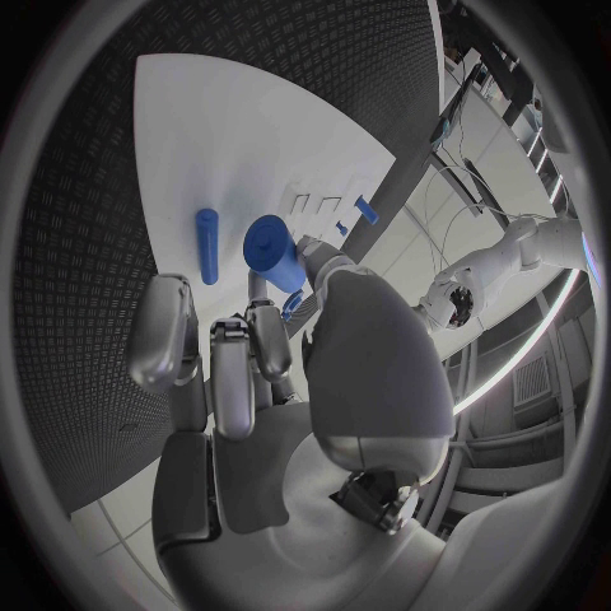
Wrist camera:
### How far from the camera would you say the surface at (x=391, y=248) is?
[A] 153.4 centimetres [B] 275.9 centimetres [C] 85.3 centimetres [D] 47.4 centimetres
[A]

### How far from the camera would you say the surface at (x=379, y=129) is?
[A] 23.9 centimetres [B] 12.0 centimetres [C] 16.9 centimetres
[C]

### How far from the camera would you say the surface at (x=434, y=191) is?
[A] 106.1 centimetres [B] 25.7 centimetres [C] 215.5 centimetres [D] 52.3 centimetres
[A]

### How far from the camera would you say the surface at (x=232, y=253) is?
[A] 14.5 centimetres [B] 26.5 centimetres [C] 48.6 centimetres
[A]

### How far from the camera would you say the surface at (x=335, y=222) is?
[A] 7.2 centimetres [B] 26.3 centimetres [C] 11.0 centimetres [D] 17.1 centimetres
[B]

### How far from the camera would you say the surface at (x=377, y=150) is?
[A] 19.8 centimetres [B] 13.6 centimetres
[A]

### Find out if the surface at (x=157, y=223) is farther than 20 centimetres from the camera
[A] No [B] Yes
[A]

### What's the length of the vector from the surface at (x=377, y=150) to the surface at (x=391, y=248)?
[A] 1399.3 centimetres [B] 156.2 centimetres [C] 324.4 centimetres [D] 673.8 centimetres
[B]

